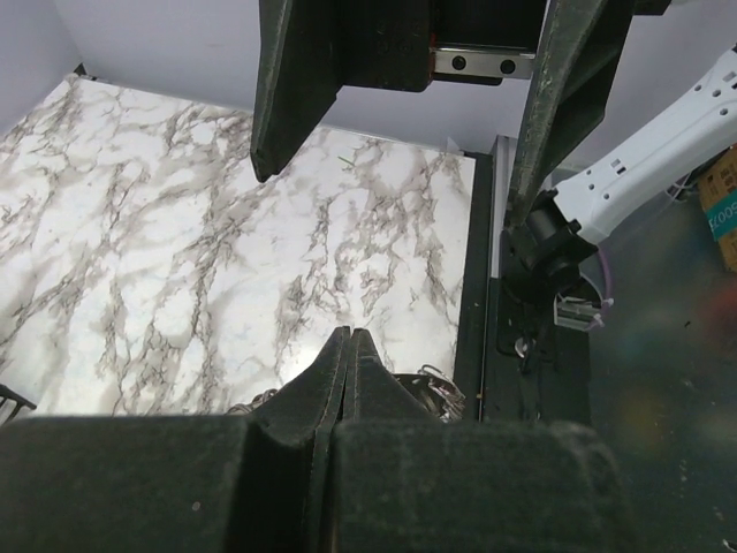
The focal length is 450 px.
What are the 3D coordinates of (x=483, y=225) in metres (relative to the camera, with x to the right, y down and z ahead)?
(0.162, -0.083, 0.657)

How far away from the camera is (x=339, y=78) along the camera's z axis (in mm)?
191

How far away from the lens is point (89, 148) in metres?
0.67

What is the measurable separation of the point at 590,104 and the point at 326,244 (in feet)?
1.53

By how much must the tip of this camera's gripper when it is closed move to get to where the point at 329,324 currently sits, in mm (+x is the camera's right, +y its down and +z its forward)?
(-44, 32, 394)

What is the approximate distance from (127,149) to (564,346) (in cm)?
68.0

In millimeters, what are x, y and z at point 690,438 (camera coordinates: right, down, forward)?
(359, 176, 502)

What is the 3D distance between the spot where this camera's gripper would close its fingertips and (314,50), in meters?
0.11

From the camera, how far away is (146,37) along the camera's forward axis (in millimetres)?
735

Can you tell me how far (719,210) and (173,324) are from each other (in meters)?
0.78

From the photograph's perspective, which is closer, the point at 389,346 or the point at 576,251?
the point at 576,251

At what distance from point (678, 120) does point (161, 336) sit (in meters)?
0.56

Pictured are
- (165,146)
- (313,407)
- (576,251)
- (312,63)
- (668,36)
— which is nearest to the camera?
(313,407)

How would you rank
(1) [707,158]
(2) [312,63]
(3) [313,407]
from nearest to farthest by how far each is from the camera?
(3) [313,407], (2) [312,63], (1) [707,158]

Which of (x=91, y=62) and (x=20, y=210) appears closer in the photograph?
(x=20, y=210)

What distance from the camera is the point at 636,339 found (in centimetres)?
56.8

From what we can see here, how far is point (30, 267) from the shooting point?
54.7cm

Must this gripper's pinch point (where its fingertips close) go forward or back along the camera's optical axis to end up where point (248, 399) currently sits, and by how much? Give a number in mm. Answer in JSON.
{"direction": "forward", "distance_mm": 333}

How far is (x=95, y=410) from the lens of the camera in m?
0.46

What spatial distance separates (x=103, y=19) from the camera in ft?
2.37

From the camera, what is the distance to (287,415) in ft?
0.26

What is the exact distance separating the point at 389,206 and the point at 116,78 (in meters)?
0.57

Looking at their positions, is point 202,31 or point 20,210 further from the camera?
point 202,31

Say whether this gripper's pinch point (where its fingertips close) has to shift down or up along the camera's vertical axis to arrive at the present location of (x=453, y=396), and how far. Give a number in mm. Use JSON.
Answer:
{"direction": "down", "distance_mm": 107}

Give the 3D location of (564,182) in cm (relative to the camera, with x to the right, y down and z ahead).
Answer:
(20.2, -10.4, 47.0)

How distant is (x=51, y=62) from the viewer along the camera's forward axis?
2.414 ft
